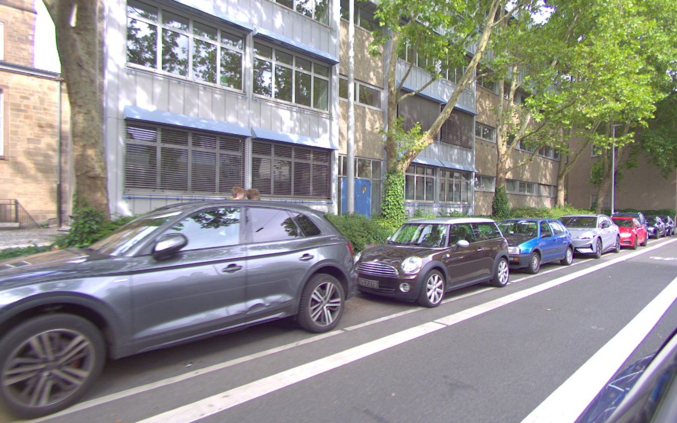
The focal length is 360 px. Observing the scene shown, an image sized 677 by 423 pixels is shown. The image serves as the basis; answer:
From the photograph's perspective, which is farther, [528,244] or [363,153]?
[363,153]

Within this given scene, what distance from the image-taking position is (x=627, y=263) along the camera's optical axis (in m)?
10.9

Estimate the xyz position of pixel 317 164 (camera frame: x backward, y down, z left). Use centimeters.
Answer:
(-1692, -217, 98)

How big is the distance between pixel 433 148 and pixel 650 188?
108 feet

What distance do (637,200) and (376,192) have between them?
36.5m

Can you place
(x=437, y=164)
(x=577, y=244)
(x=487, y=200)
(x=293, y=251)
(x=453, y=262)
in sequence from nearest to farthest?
(x=293, y=251) → (x=453, y=262) → (x=577, y=244) → (x=437, y=164) → (x=487, y=200)

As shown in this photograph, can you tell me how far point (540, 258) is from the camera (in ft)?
30.9

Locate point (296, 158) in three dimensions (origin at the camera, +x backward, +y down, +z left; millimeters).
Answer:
(-15064, -2162, 1772)

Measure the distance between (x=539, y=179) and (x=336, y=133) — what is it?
26.2 metres

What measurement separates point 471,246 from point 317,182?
31.6ft

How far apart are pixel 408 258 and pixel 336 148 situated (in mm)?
10948

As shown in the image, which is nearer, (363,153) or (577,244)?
(577,244)

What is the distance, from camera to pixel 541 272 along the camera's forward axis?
9.20m

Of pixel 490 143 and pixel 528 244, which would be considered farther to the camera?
pixel 490 143

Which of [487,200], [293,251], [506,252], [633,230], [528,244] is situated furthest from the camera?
[487,200]

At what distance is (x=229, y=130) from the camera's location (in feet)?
40.8

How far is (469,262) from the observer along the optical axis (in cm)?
656

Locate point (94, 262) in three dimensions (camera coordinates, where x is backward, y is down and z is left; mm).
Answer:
(-2983, 415, 2055)

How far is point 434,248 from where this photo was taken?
628cm

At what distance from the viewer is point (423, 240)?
6.71 meters

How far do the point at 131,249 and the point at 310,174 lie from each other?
12538 mm

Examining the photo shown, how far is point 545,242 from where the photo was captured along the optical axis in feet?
31.1

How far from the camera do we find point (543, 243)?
9.50 meters
